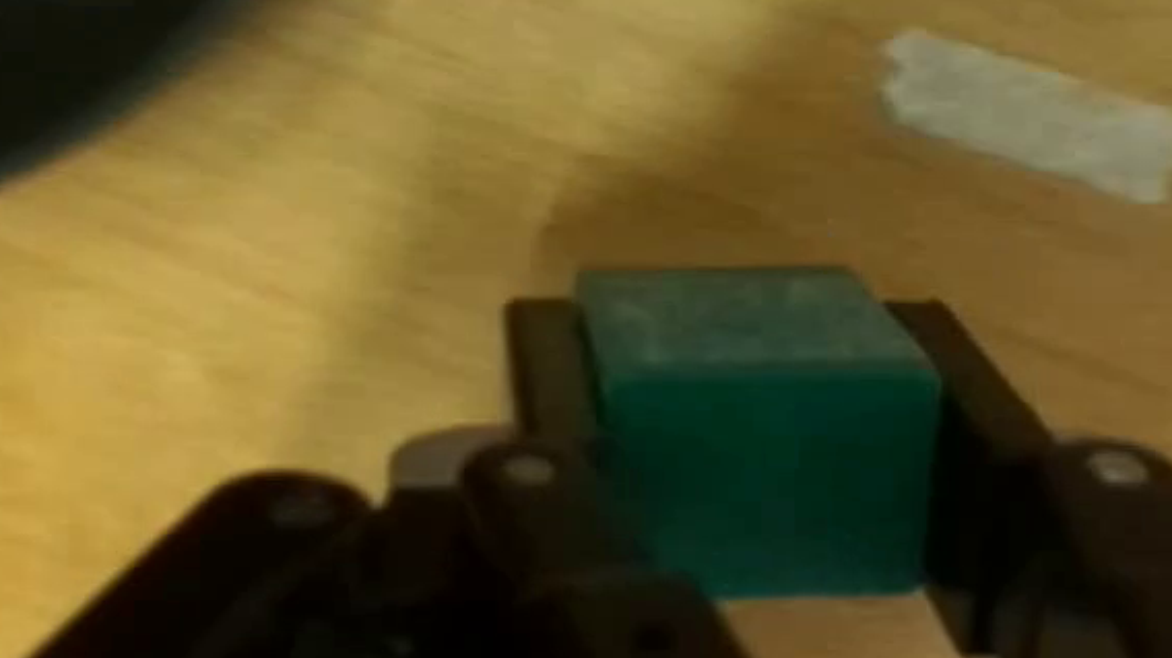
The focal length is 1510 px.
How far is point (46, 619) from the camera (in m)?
0.25
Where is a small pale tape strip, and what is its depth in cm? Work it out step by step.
Position in the image: (1040, 118)
Endpoints: (1016, 165), (1046, 69)
Size in pixels = √((1046 - 1016)² + (165 - 69)²) = 101 px
True size ≈ 1.3 cm
Depth = focal length × true size / size in pixels = 1510 × 1.3 / 101 = 19.4 cm
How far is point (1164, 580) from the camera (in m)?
0.10
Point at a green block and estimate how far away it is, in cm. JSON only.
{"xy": [774, 473], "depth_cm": 14.7}
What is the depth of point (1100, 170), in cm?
20.3
